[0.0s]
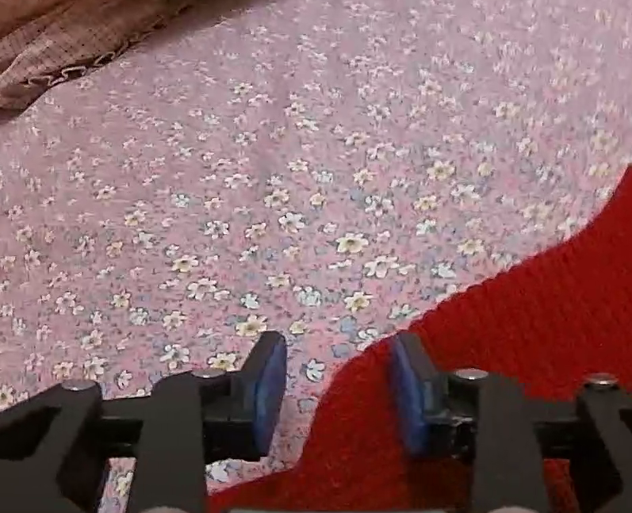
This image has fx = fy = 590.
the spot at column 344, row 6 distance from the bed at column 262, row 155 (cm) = 15
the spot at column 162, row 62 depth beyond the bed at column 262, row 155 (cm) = 11
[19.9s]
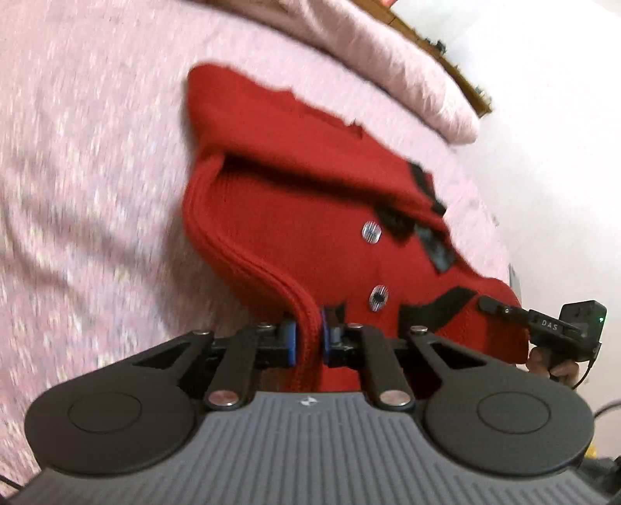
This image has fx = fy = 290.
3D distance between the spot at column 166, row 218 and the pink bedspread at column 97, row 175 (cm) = 6
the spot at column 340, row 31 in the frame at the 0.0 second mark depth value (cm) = 35
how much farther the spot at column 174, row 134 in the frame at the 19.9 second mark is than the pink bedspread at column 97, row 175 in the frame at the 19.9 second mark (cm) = 6
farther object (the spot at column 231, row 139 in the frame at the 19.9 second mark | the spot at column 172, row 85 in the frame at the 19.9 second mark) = spot at column 172, row 85 in the frame at the 19.9 second mark
